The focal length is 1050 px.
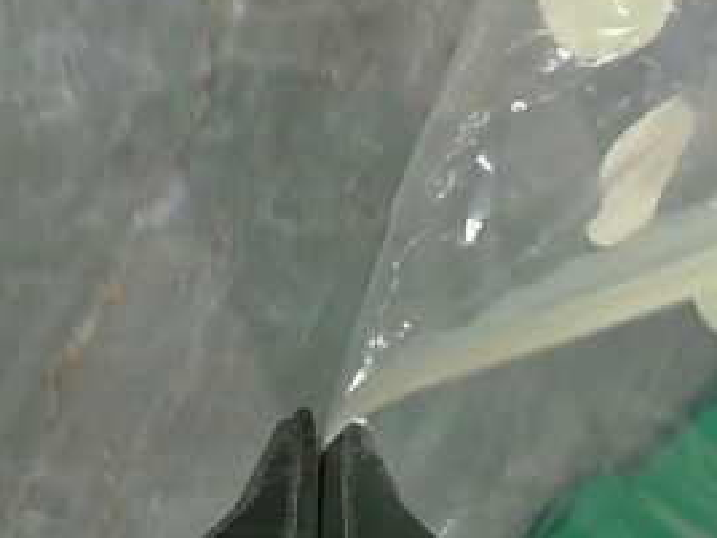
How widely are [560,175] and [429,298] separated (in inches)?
1.82

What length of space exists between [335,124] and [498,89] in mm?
45

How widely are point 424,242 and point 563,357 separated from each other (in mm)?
81

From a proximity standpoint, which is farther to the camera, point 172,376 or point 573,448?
point 573,448

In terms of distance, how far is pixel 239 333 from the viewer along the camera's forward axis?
24.3 centimetres

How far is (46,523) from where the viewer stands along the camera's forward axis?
23.4 cm

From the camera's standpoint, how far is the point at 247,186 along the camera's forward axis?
0.226 metres

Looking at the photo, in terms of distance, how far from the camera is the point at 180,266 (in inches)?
8.86

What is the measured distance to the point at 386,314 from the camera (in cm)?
26.4

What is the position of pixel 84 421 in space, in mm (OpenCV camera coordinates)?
(-60, 34, 228)

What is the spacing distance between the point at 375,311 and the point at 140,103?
0.087 m

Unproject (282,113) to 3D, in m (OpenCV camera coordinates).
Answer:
(-0.016, -0.033, 0.224)

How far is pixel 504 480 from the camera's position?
12.96 inches

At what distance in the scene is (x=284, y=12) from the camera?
213 mm

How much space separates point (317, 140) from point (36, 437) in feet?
0.291

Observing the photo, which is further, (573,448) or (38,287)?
(573,448)

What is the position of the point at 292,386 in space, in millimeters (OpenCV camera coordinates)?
(-16, 29, 260)

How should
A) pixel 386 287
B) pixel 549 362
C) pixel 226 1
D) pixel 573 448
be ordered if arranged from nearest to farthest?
pixel 226 1 → pixel 386 287 → pixel 549 362 → pixel 573 448

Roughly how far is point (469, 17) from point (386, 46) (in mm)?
23

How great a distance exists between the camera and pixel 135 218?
214 mm

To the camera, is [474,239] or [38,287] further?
[474,239]

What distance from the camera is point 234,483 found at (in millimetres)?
262

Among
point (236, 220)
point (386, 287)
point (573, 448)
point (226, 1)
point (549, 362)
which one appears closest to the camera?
point (226, 1)
